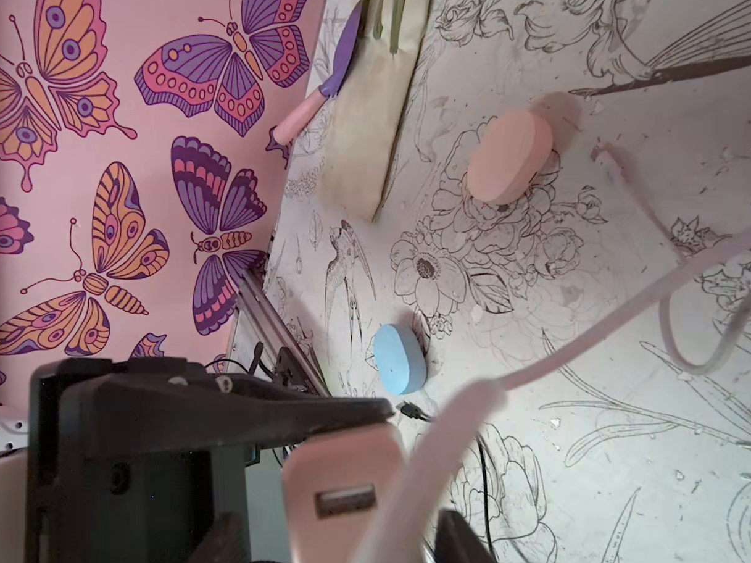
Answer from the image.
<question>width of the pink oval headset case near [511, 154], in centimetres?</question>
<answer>It measures about 4.3 centimetres.</answer>
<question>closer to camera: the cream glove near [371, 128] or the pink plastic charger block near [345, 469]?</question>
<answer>The pink plastic charger block is in front.</answer>
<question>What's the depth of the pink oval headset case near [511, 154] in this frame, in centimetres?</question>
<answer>The depth is 27.0 centimetres.</answer>
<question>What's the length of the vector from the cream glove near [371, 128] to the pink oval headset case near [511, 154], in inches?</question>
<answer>About 7.5 inches, straight-line.</answer>
